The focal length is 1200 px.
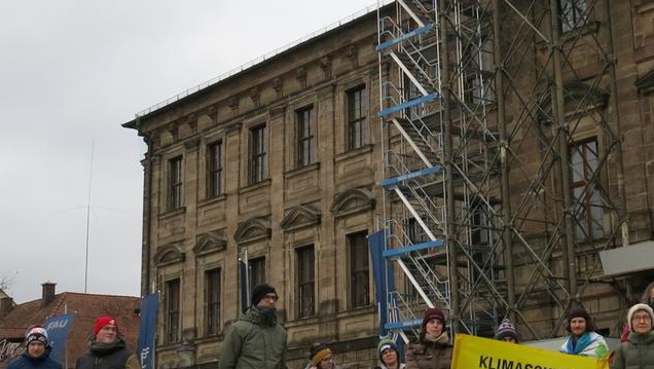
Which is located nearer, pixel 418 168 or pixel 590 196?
pixel 590 196

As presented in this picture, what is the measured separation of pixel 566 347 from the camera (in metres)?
11.2

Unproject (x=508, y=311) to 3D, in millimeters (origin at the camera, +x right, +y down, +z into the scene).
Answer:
(3731, 2626, 24453)

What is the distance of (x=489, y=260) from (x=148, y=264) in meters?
18.9

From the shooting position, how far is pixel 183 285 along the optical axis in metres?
39.5

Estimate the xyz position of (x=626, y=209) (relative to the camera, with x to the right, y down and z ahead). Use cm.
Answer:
(601, 50, 2363)

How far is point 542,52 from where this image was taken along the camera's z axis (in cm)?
2623

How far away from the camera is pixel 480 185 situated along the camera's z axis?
87.9 feet

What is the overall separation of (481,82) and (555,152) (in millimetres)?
3798

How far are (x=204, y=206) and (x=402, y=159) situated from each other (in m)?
10.4

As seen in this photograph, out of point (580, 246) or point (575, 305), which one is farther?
point (580, 246)

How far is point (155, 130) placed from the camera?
42.4 m

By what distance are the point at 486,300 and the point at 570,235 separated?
3628 millimetres

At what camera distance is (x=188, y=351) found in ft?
125

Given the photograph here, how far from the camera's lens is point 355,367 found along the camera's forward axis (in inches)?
1259

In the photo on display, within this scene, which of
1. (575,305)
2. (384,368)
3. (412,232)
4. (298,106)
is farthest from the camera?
(298,106)

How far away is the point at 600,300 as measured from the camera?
78.1 ft

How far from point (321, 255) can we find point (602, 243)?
11434 mm

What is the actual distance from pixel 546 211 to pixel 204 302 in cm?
1606

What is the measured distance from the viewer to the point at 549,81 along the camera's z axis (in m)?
25.4

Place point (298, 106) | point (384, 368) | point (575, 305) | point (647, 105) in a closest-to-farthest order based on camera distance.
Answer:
1. point (575, 305)
2. point (384, 368)
3. point (647, 105)
4. point (298, 106)

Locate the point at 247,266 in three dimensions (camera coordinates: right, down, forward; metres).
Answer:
(-2.37, 2.48, 36.65)

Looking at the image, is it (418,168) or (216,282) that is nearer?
(418,168)
